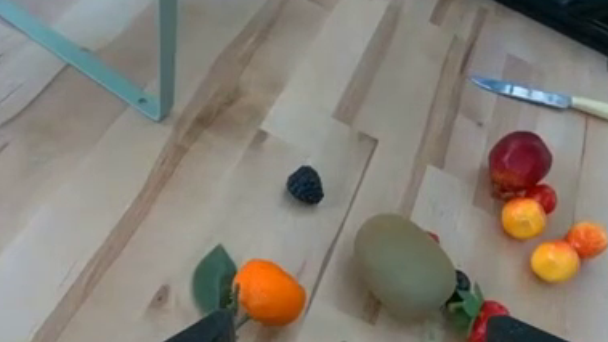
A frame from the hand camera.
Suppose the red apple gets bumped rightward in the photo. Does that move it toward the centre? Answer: No.
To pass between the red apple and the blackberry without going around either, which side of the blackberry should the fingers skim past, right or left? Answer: Right.
